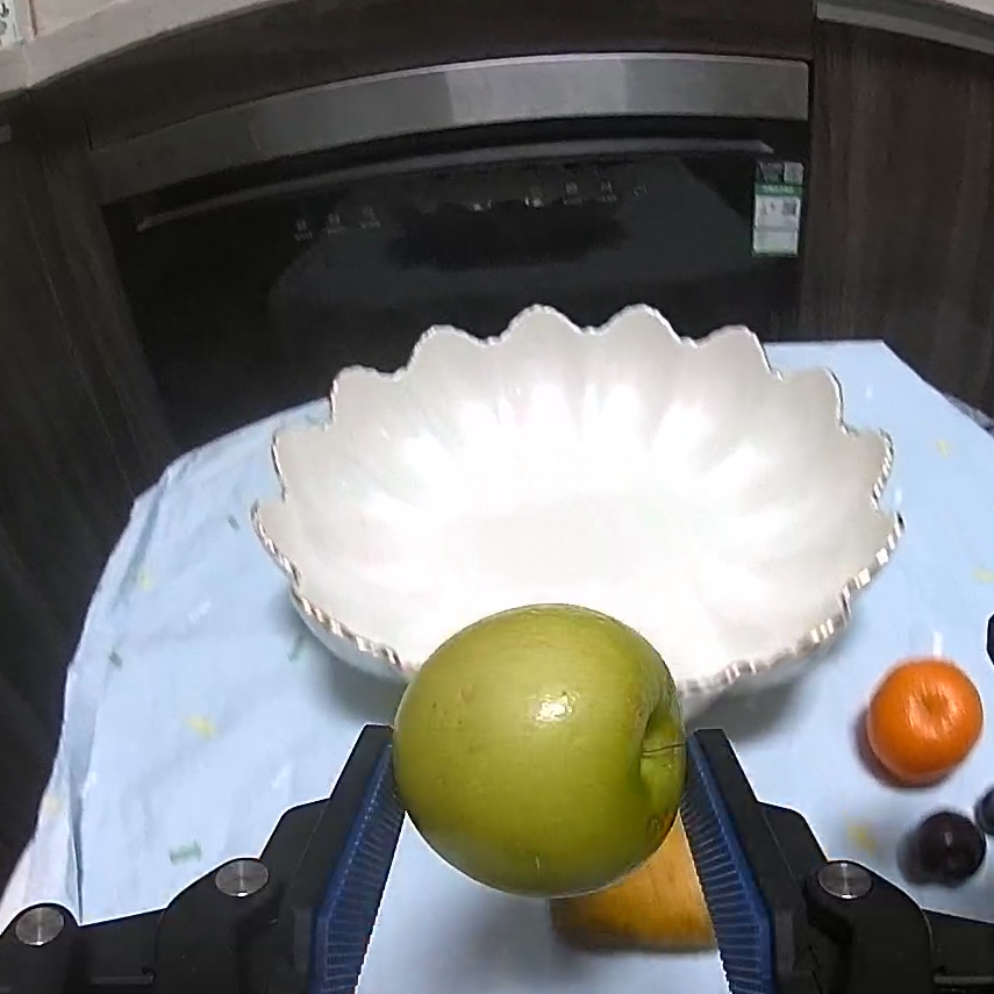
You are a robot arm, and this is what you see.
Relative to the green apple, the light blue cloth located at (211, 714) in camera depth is farther.
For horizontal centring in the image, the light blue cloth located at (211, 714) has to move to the right.
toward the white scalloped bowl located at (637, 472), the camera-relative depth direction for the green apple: farther
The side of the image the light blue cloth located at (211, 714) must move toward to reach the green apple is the right.
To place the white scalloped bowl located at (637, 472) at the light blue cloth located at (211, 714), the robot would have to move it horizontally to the left in the image.
